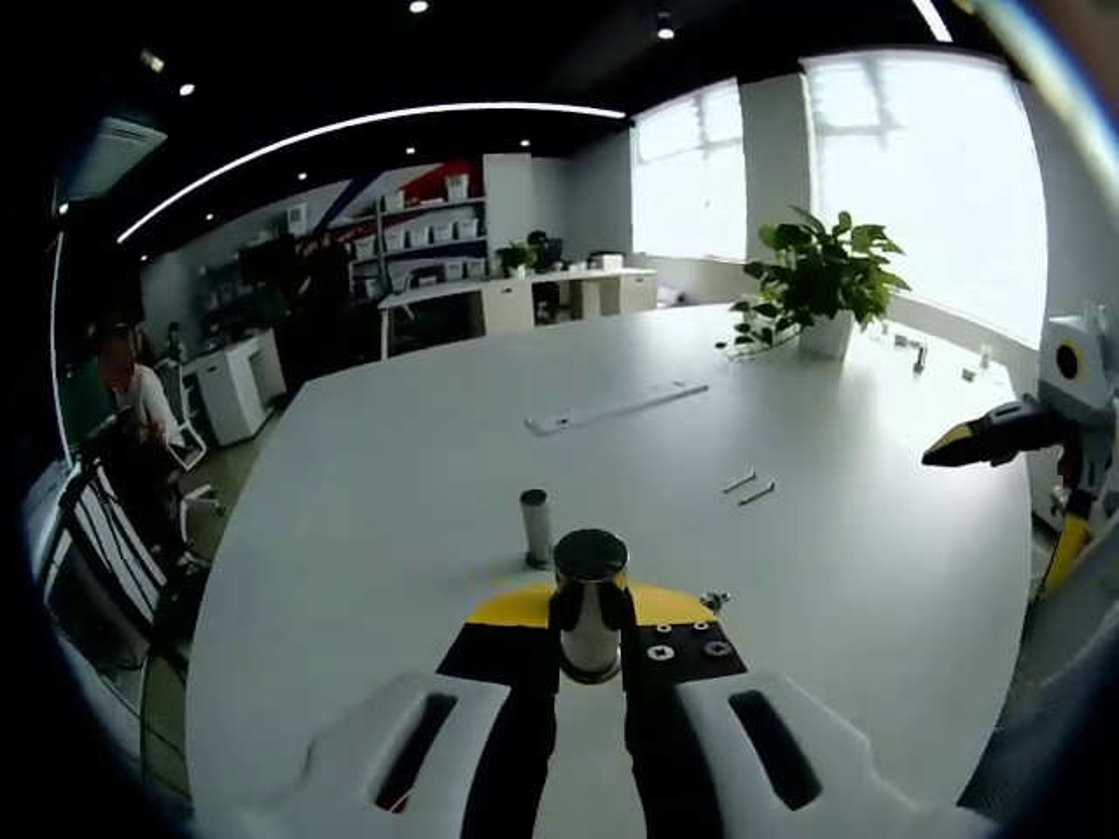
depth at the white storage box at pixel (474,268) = 4.78 m.
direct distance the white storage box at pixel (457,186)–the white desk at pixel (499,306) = 2.99 m.
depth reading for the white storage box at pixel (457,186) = 4.17 m.
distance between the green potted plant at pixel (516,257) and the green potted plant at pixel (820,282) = 2.95 m.
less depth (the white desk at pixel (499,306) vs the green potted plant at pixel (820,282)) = The green potted plant.
